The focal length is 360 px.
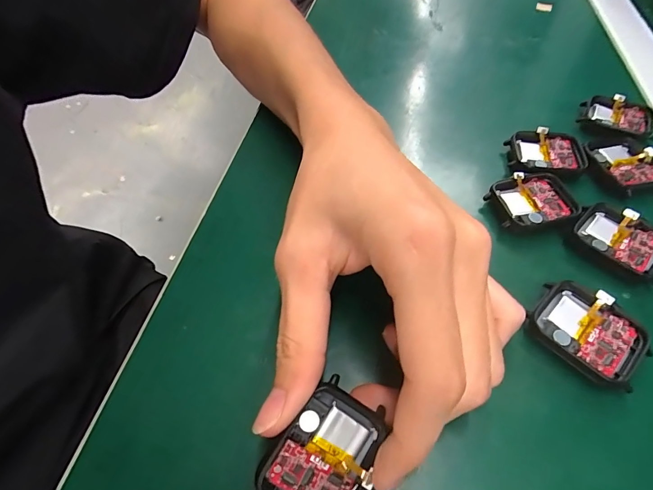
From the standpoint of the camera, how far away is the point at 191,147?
143.2cm

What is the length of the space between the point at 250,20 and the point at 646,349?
30.3 cm

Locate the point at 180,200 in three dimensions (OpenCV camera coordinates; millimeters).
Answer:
(-503, -155, 1273)

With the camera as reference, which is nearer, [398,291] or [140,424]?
[398,291]

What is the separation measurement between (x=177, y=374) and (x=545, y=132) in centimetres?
26.0

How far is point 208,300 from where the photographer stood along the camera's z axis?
0.19 metres

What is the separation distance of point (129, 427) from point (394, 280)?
12.8 cm

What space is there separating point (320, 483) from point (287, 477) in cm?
1.2

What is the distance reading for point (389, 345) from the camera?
0.518ft

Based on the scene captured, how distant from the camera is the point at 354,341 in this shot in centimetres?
18.9

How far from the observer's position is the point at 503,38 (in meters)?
0.33

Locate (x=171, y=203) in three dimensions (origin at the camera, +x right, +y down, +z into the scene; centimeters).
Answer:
(-52.7, -14.3, 126.3)

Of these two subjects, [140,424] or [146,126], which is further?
[146,126]

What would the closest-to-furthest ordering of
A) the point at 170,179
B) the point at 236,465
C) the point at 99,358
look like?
1. the point at 236,465
2. the point at 99,358
3. the point at 170,179

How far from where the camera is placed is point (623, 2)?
1.214ft

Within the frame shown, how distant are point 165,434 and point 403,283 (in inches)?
4.76

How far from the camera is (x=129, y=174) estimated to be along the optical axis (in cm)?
135.3

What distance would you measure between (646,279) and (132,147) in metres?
1.60

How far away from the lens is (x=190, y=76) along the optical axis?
5.585 ft

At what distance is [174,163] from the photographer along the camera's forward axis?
54.94 inches

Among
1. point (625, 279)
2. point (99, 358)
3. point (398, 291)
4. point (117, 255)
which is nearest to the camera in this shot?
point (398, 291)

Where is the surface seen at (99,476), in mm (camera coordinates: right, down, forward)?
(-88, 90, 145)

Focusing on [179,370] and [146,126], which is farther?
[146,126]
